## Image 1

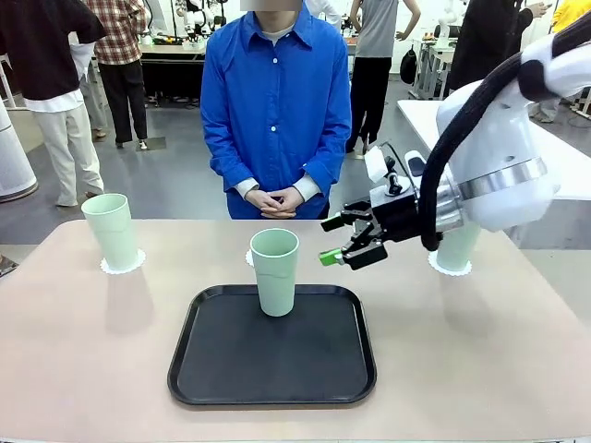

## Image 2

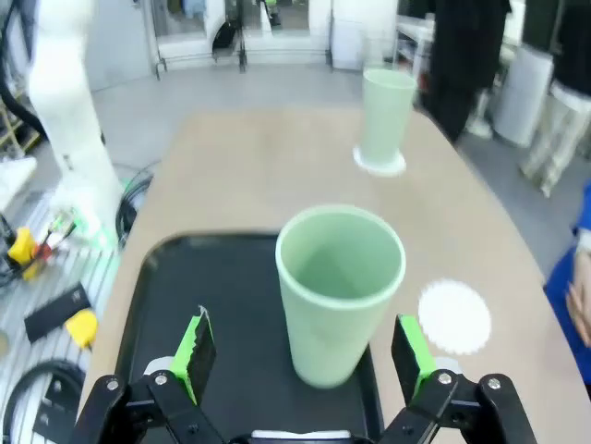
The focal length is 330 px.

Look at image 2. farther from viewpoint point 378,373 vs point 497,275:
point 497,275
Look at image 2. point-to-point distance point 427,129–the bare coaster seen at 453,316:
0.477 m
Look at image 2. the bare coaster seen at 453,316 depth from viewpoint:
0.360 m
